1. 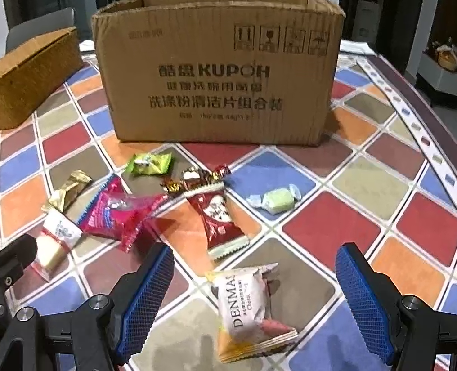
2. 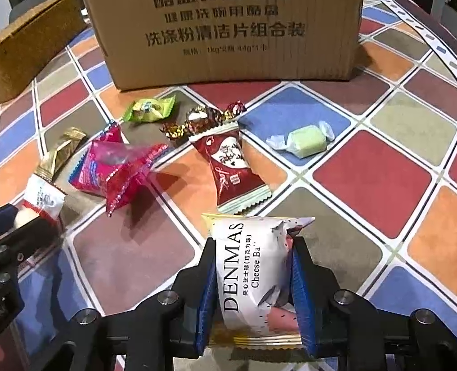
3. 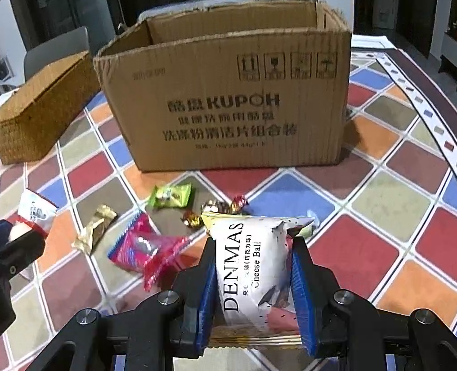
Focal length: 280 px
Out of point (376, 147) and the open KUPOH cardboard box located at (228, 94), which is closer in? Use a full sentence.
From the camera's viewpoint, the closer of point (376, 147) and the open KUPOH cardboard box located at (228, 94) is the open KUPOH cardboard box located at (228, 94).

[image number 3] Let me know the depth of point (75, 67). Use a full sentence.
The camera is separated from point (75, 67) by 45.7 centimeters.

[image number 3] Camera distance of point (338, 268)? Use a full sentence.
From the look of it, point (338, 268) is 20.7 centimeters from the camera.

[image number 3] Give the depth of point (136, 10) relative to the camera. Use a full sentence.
The scene depth at point (136, 10) is 290.3 centimeters.

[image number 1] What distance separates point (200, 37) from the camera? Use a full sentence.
The distance from the camera to point (200, 37) is 21.0 centimeters.

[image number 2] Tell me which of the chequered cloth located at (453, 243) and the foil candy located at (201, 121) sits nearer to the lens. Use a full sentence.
For the chequered cloth located at (453, 243) versus the foil candy located at (201, 121), closer to the camera is the chequered cloth.

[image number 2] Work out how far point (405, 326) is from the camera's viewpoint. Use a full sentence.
The z-distance from the camera to point (405, 326) is 6.2 centimeters.

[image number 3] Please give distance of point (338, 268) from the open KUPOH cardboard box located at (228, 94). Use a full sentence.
Measured point to point, point (338, 268) and the open KUPOH cardboard box located at (228, 94) are 17.3 centimeters apart.

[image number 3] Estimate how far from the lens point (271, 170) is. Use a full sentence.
Point (271, 170) sits 29.4 centimeters from the camera.

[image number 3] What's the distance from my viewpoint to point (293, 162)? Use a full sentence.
From the lens, point (293, 162) is about 28.5 centimeters away.

